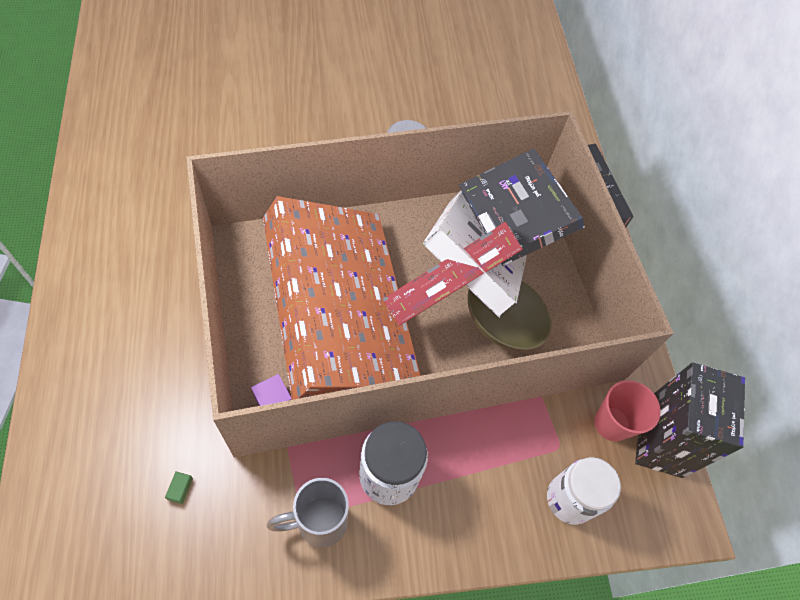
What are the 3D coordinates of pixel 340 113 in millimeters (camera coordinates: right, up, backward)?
(-112, 351, -1232)

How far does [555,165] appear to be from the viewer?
112.2cm

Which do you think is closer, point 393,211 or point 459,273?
point 459,273

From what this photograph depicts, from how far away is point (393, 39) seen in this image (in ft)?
4.390

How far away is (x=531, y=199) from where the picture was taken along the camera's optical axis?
0.952 metres

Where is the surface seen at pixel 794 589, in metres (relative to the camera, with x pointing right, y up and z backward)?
(1.047, -0.768, -1.737)

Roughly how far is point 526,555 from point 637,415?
261 mm

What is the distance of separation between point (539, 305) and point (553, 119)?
0.299m

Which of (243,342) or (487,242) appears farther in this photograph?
(243,342)

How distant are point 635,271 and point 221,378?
59.0 cm

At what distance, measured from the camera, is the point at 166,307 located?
101.4 cm

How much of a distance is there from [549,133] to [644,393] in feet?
1.453

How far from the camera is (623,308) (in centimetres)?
97.5

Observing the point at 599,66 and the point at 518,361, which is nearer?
the point at 518,361

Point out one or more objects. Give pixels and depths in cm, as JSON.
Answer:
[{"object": "block", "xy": [179, 487], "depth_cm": 87.0}]

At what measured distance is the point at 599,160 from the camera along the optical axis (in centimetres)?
117.8

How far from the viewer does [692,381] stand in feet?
2.768

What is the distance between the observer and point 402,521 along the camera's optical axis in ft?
2.928
